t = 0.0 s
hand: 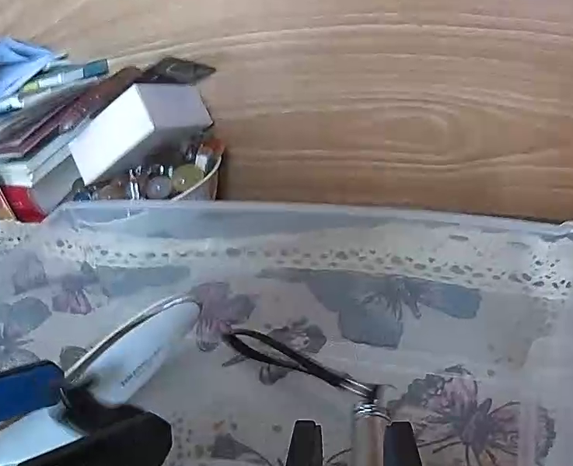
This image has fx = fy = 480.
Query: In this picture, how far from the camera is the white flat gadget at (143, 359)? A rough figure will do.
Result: About 21 cm
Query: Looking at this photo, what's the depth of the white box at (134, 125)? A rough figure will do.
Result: About 28 cm
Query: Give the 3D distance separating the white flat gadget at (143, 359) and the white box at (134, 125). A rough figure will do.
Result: About 15 cm
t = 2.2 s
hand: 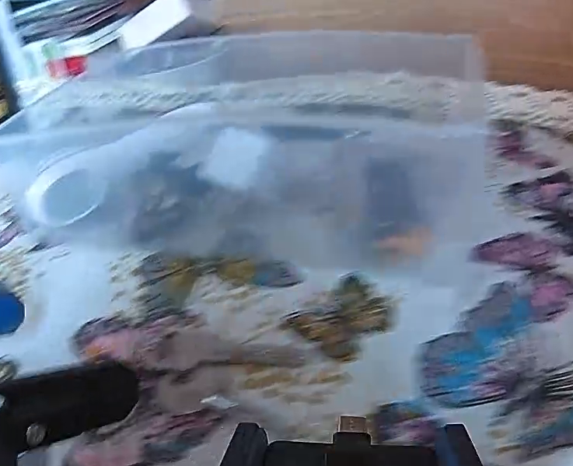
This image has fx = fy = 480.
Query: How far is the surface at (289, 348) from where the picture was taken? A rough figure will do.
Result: About 18 cm
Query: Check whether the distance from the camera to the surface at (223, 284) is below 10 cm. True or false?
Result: False
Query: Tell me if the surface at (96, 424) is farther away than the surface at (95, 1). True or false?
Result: False
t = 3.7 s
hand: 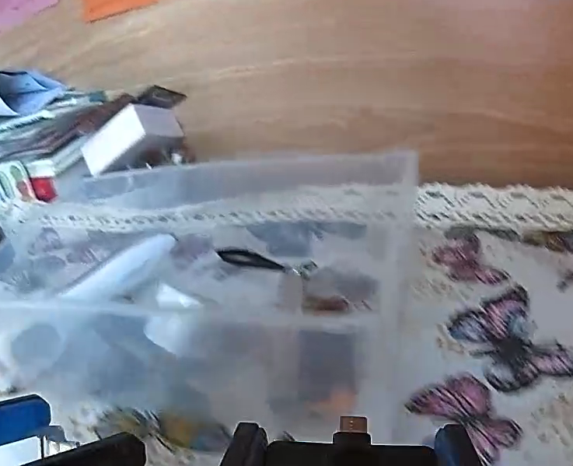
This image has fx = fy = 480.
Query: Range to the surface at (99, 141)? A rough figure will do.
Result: About 42 cm
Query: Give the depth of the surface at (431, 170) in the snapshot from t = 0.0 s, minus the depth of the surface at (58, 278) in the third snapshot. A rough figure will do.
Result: -6 cm
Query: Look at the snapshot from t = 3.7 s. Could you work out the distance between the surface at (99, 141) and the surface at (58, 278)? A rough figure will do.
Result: About 13 cm
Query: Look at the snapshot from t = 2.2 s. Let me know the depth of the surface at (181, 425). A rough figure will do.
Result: About 15 cm
